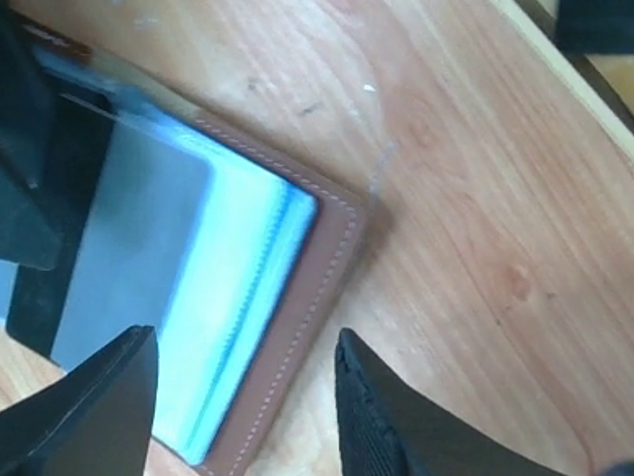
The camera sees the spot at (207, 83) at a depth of 20 cm.
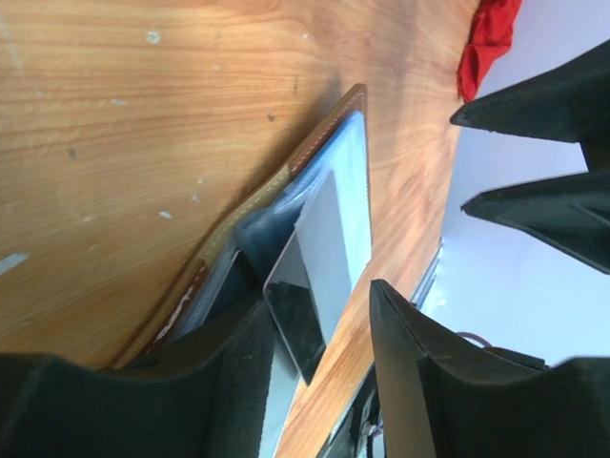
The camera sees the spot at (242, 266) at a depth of 12 cm.
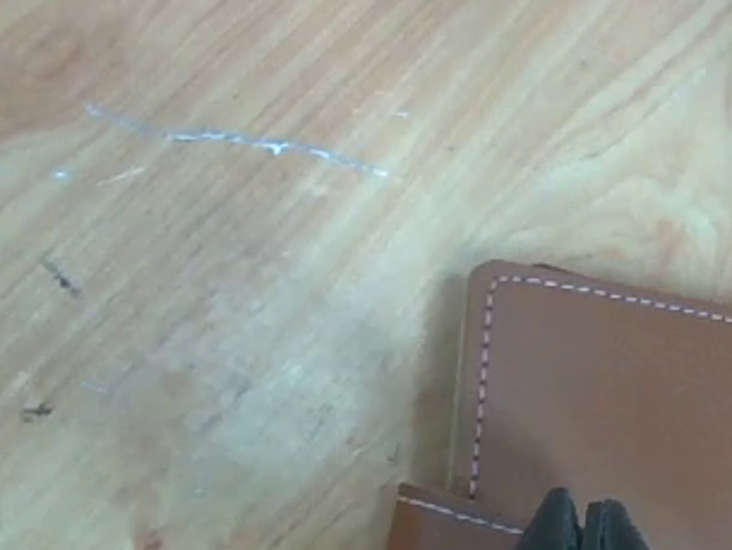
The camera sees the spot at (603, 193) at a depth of 19 cm.
